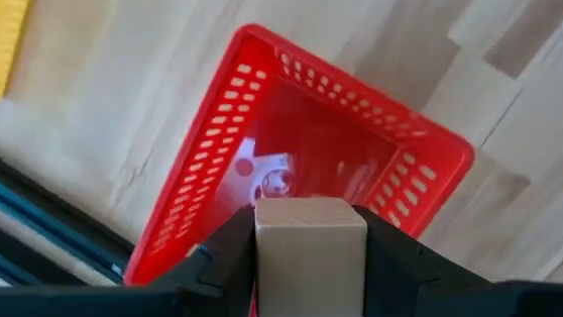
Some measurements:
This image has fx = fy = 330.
The distance between the lens and pixel <497, 201> is 20 cm.
The distance between the lens and pixel <355, 155> is 20 cm.
The distance between the lens and pixel <25, 94> is 23 cm.
The distance between the lens and pixel <207, 32> is 20 cm.
The distance between the lens and pixel <62, 65> is 22 cm.
The distance between the lens and pixel <536, 97> is 18 cm.
From pixel <207, 32> to pixel <355, 155> it is 12 cm.
